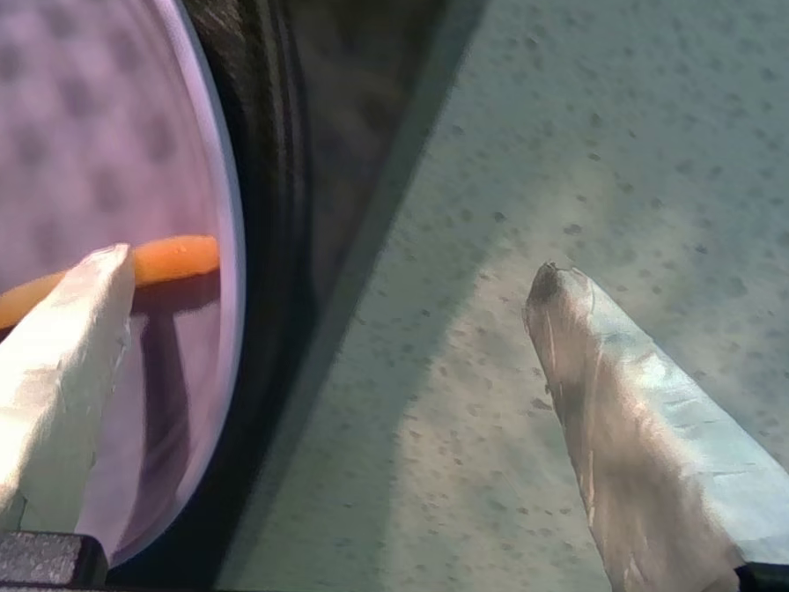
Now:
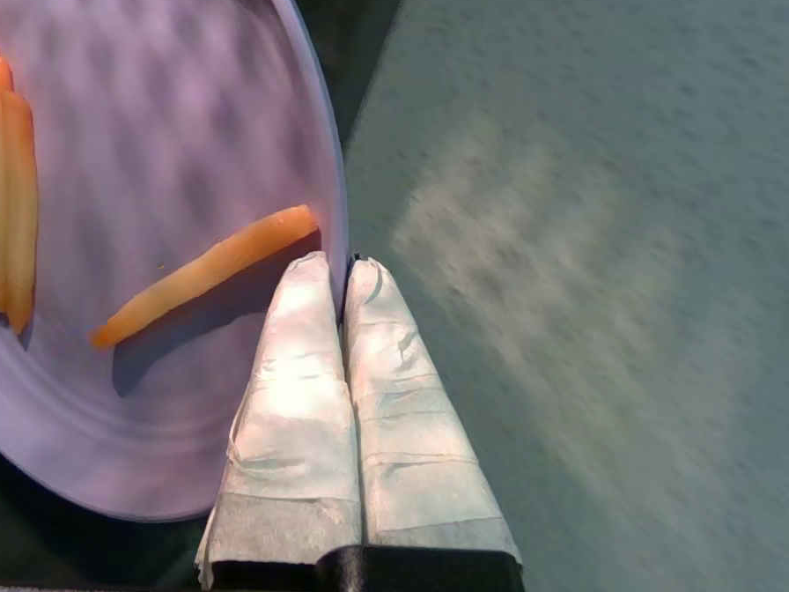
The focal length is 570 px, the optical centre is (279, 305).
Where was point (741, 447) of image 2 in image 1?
out of view
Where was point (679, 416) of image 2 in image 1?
out of view
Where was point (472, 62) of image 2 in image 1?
[577, 87]
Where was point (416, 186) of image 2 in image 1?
[488, 259]
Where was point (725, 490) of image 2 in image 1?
out of view
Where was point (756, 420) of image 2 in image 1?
out of view
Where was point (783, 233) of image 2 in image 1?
out of view
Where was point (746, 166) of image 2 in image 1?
out of view
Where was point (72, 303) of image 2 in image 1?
out of view
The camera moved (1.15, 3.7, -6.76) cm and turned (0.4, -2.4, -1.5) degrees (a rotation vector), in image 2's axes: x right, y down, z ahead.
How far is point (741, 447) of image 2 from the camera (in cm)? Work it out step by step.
In image 1: out of view, so can't triangulate
Depth ≈ 19.5 cm
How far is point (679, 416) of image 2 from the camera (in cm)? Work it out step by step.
In image 1: out of view, so can't triangulate
Depth ≈ 20.2 cm
